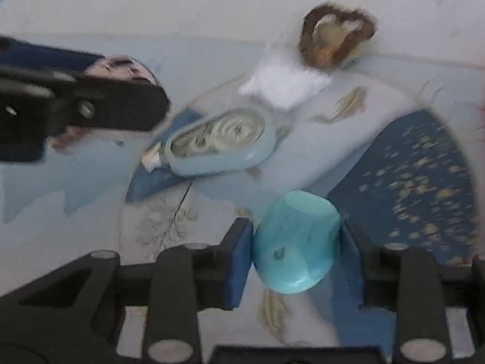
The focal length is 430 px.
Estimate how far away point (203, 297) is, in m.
0.10
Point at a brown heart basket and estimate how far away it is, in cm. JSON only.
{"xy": [337, 32], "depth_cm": 35.9}
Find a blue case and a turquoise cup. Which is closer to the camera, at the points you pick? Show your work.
Blue case: pixel (222, 141), depth ≈ 30.1 cm
Turquoise cup: pixel (297, 242), depth ≈ 13.5 cm
Compare the depths: 13.5 < 30.1
Closer: turquoise cup
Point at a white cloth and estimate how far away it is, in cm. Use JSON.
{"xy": [288, 81], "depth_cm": 33.1}
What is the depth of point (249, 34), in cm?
39.7
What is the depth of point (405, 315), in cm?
6.8
